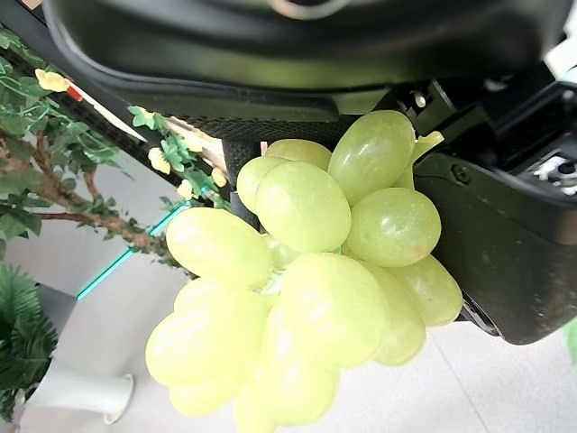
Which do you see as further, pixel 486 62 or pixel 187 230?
pixel 187 230

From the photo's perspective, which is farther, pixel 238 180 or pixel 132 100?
pixel 238 180

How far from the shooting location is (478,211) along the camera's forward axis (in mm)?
64

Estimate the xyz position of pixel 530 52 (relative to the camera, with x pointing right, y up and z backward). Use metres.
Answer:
(0.041, 0.031, -0.049)

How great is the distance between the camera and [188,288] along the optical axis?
0.263 feet

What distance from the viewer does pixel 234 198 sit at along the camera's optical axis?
4.93 inches

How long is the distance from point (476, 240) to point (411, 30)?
0.05 metres

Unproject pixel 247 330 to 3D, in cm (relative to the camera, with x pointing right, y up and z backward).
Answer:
(-1.4, -2.7, -7.0)

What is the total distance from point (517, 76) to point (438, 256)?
4.9 centimetres

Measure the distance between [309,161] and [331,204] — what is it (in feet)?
0.10

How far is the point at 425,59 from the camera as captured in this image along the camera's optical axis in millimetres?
49

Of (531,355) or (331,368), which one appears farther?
(531,355)

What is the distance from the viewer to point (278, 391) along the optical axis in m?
0.07

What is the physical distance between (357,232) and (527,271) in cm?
4.0

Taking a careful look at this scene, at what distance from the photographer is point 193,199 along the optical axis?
19.36 inches

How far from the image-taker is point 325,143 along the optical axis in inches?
3.76

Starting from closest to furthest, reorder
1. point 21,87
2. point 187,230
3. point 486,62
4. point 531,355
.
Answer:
1. point 486,62
2. point 187,230
3. point 21,87
4. point 531,355

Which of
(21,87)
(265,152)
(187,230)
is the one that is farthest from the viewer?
(21,87)

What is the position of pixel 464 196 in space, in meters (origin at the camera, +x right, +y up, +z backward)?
(0.038, 0.007, -0.064)

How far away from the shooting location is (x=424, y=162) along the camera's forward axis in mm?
69

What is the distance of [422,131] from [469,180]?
0.02 m

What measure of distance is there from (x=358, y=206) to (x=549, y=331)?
0.06 m

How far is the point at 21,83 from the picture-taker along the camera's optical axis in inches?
14.53
